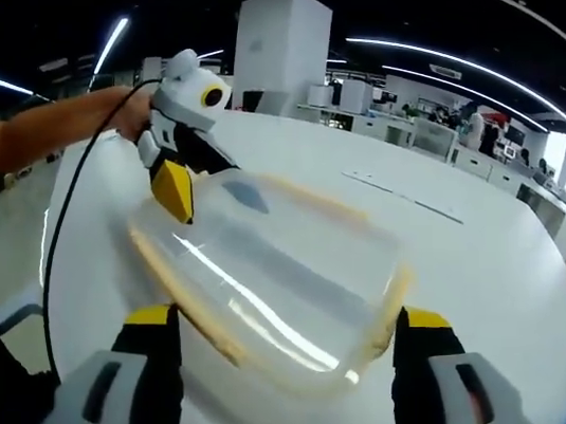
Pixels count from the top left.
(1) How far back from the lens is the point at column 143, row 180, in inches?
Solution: It's about 15.4in away.
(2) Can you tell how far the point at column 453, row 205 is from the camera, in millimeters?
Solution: Close to 407mm.
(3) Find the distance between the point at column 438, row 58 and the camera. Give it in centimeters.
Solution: About 342.2cm from the camera.
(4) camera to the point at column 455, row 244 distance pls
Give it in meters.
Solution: The depth is 0.278m.
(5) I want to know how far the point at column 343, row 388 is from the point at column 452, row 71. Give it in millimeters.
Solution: Around 6719mm.
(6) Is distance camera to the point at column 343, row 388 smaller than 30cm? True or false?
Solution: true
